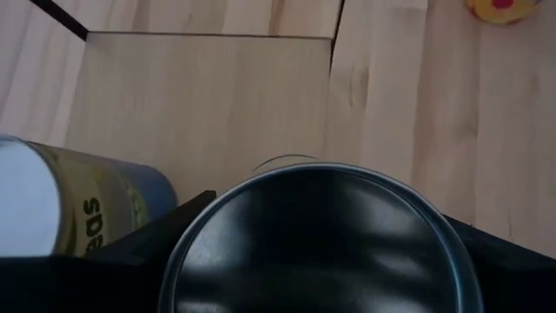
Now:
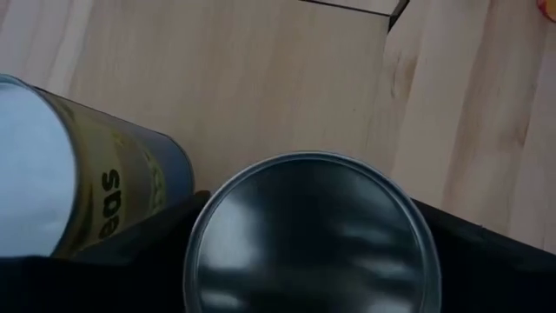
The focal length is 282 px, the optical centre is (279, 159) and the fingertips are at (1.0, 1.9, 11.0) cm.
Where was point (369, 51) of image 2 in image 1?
[317, 71]
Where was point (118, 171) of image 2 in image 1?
[98, 198]
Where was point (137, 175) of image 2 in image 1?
[117, 201]
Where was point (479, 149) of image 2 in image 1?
[437, 145]
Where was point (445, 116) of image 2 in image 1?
[401, 117]
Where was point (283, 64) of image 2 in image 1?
[245, 93]
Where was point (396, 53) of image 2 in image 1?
[349, 66]
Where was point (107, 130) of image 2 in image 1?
[88, 168]
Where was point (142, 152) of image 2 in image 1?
[122, 182]
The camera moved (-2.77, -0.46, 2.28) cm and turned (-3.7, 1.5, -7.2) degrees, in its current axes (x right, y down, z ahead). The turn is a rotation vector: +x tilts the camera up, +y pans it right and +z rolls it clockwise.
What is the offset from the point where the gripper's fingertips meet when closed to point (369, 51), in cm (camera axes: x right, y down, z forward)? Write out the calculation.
In image 1: (317, 71)
Lens distortion: small
With the camera's turn undone = (317, 71) rotated by (3.7, -1.5, 7.2) degrees = (322, 56)
Disparity in x = 322 - 369 = -47 px
Pixels from centre = 322 - 279 = 43 px
Depth = (focal length × move right - pixels from centre × move ahead) / disparity = (282 × (-2.77) - 43 × 2.28) / (-47) = (-781.14 - 98.04) / (-47) = -879.18 / (-47) = 18.7 cm
Right of the camera = (x - centre x) × depth / focal length = (369 - 279) × 18.7 / 282 = 6.0 cm
Down from the camera = (y - centre y) × depth / focal length = (51 - 159) × 18.7 / 282 = -7.2 cm
Offset = (right, down, depth) - fingertips = (6.0, -7.2, 18.7) - (1.0, 1.9, 11.0) = (5.0, -9.1, 7.7) cm
Would closing now pinch that exact spot? no
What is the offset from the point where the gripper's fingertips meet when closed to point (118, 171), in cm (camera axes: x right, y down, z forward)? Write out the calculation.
In image 1: (98, 198)
Lens distortion: small
With the camera's turn undone = (98, 198) rotated by (3.7, -1.5, 7.2) degrees = (86, 156)
Disparity in x = 86 - 118 = -32 px
Pixels from centre = 86 - 279 = -193 px
Depth = (focal length × move right - pixels from centre × move ahead) / disparity = (282 × (-2.77) - (-193) × 2.28) / (-32) = (-781.14 - (-440.04)) / (-32) = -341.1 / (-32) = 10.7 cm
Right of the camera = (x - centre x) × depth / focal length = (118 - 279) × 10.7 / 282 = -6.1 cm
Down from the camera = (y - centre y) × depth / focal length = (171 - 159) × 10.7 / 282 = 0.5 cm
Offset = (right, down, depth) - fingertips = (-6.1, 0.5, 10.7) - (1.0, 1.9, 11.0) = (-7.1, -1.4, -0.3) cm
Would closing now pinch that exact spot? no
